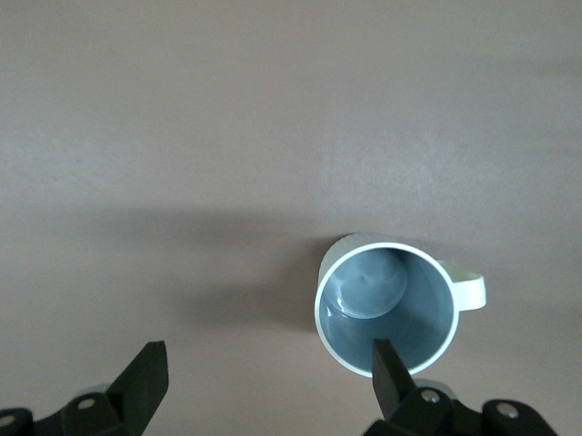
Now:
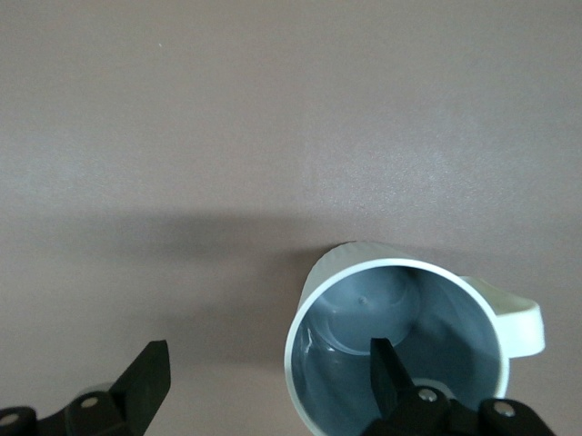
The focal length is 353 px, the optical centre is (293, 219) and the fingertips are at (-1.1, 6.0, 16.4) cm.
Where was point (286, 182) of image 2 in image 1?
[309, 186]
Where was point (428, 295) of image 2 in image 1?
[413, 274]
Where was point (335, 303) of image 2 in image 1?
[343, 279]
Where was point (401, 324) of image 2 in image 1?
[392, 297]
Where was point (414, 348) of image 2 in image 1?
[399, 315]
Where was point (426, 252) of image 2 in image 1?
[413, 242]
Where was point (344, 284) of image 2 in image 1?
[350, 263]
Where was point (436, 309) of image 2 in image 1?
[417, 285]
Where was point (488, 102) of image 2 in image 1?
[463, 130]
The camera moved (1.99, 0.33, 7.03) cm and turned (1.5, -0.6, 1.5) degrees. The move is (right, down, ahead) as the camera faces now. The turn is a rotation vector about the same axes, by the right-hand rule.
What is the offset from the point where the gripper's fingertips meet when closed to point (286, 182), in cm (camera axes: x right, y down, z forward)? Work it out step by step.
In image 1: (309, 186)
Lens distortion: small
Corrected for the turn = (309, 186) rotated by (-1.5, 0.6, -1.5) degrees = (312, 195)
Disparity in x = 312 − 286 = 26 px
Pixels from centre = 312 − 293 = 19 px
Depth = (focal length × move right − pixels from centre × move ahead) / disparity = (353 × 1.99 − 19 × 7.03) / 26 = (702.47 − 133.57) / 26 = 568.9 / 26 = 21.9 cm
Right of the camera = (x − centre x) × depth / focal length = (286 − 293) × 21.9 / 353 = -0.4 cm
Down from the camera = (y − centre y) × depth / focal length = (182 − 219) × 21.9 / 353 = -2.3 cm
From the fingertips = (right, down, depth) − fingertips = (-0.4, -2.3, 21.9) − (-1.1, 6.0, 16.4) = (0.7, -8.3, 5.5) cm
Between the fingers? no
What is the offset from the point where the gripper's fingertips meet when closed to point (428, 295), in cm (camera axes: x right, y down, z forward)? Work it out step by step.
In image 1: (413, 274)
Lens distortion: small
Corrected for the turn = (413, 274) rotated by (-1.5, 0.6, -1.5) degrees = (419, 280)
Disparity in y = 280 − 295 = -15 px
Pixels from centre = 280 − 219 = 61 px
Depth = (focal length × move down − pixels from centre × move ahead) / disparity = (353 × 0.33 − 61 × 7.03) / (-15) = (116.49 − 428.83) / (-15) = -312.34 / (-15) = 20.8 cm
Right of the camera = (x − centre x) × depth / focal length = (428 − 293) × 20.8 / 353 = 8.0 cm
Down from the camera = (y − centre y) × depth / focal length = (295 − 219) × 20.8 / 353 = 4.5 cm
From the fingertips = (right, down, depth) − fingertips = (8.0, 4.5, 20.8) − (-1.1, 6.0, 16.4) = (9.1, -1.5, 4.4) cm
Between the fingers? no
